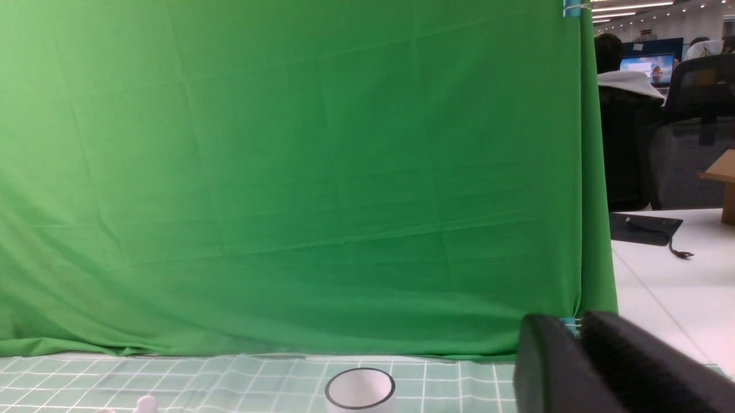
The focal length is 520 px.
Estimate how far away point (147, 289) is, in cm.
81.6
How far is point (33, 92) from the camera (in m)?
0.76
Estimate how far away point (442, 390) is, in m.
0.67
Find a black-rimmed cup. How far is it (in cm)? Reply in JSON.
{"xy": [360, 390], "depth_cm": 58.1}
